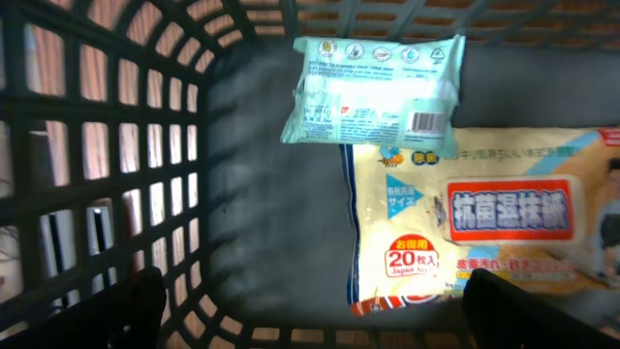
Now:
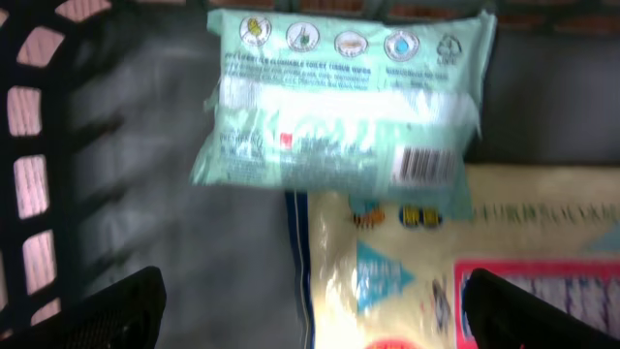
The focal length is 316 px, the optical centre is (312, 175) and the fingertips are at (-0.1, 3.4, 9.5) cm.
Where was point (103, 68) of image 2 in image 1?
[227, 74]
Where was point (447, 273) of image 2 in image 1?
[442, 191]
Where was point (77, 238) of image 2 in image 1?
[207, 181]
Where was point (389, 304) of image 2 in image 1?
[408, 213]
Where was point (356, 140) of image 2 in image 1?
[386, 108]
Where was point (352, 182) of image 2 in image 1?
[383, 134]
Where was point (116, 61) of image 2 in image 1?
[234, 70]
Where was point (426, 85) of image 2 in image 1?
[426, 76]
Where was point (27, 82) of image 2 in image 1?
[194, 82]
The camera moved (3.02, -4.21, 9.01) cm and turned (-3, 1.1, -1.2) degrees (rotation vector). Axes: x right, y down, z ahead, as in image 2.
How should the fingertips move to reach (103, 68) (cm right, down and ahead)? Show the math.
Same point in image 1: (227, 74)
Lens distortion: small
Without the rotation = (227, 74) rotated by (3, -1.1, 1.2) degrees = (221, 53)
Parallax in x = 221 - 103 = 118 px
Pixels from centre = 221 - 312 = -91 px
Depth = (focal length * move right - pixels from centre * move ahead) / parallax = (316 * 3.02 - (-91) * 9.01) / 118 = (954.32 - (-819.91)) / 118 = 1774.23 / 118 = 15.0 cm
Right of the camera = (x - centre x) * depth / focal length = (103 - 312) * 15.0 / 316 = -9.9 cm
Down from the camera = (y - centre y) * depth / focal length = (68 - 175) * 15.0 / 316 = -5.1 cm
Offset = (right, down, depth) - fingertips = (-9.9, -5.1, 15.0) - (-0.1, 3.4, 9.5) = (-9.8, -8.5, 5.5) cm
Between the fingers? no
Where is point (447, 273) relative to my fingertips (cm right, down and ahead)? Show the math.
Same point in image 1: (442, 191)
Lens distortion: small
Without the rotation = (442, 191) rotated by (3, -1.1, 1.2) degrees = (435, 177)
Parallax in y = 177 - 273 = -96 px
Pixels from centre = 177 - 175 = 2 px
Depth = (focal length * move down - pixels from centre * move ahead) / parallax = (316 * (-4.21) - 2 * 9.01) / (-96) = (-1330.36 - 18.02) / (-96) = -1348.38 / (-96) = 14.0 cm
Right of the camera = (x - centre x) * depth / focal length = (447 - 312) * 14.0 / 316 = 6.0 cm
Down from the camera = (y - centre y) * depth / focal length = (273 - 175) * 14.0 / 316 = 4.3 cm
Offset = (right, down, depth) - fingertips = (6.0, 4.3, 14.0) - (-0.1, 3.4, 9.5) = (6.1, 0.9, 4.5) cm
Between the fingers? no
